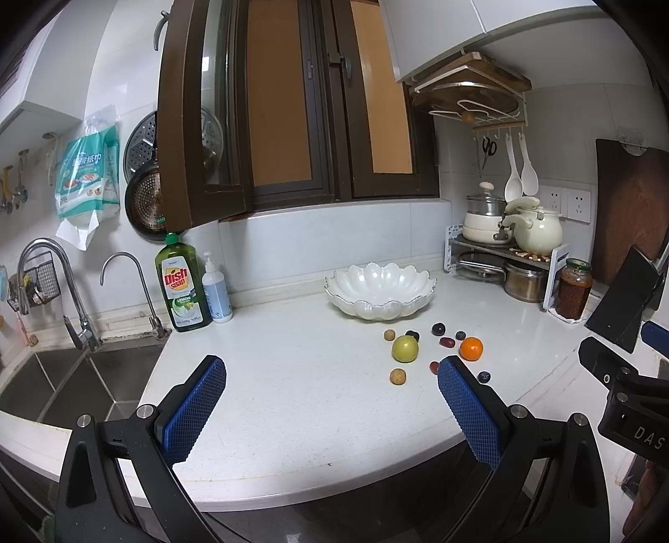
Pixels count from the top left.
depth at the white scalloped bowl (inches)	28.4
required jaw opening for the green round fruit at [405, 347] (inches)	1.8
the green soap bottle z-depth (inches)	21.6
